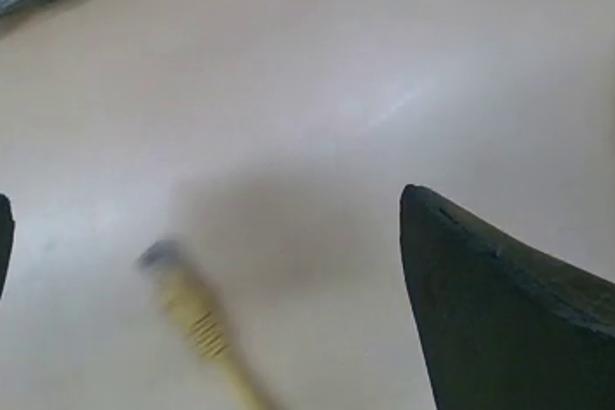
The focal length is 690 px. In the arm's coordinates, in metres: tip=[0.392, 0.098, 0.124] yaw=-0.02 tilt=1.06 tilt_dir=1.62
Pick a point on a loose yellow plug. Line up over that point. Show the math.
Loose yellow plug: at (191, 308)
Spot straight below the gripper: (248, 222)
Gap right in the picture ~ -0.020 m
Gap up in the picture ~ -0.029 m
Picture right, in the arm's axes = (cos(yaw), sin(yaw)) = (cos(-0.02), sin(-0.02)) = (1.000, -0.020)
Picture up, in the arm's axes = (-sin(yaw), cos(yaw)) = (0.020, 1.000)
Move = gap right * picture right + gap up * picture up = -0.020 * (1.000, -0.020) + (-0.029) * (0.020, 1.000) = (-0.021, -0.029) m
New position = tip + move = (0.392, 0.098) + (-0.021, -0.029) = (0.371, 0.069) m
Distance to move = sqrt((-0.021)**2 + (-0.029)**2) = 0.036 m
Already lined up (within 0.02 m)? 0.036 >= 0.02, so no
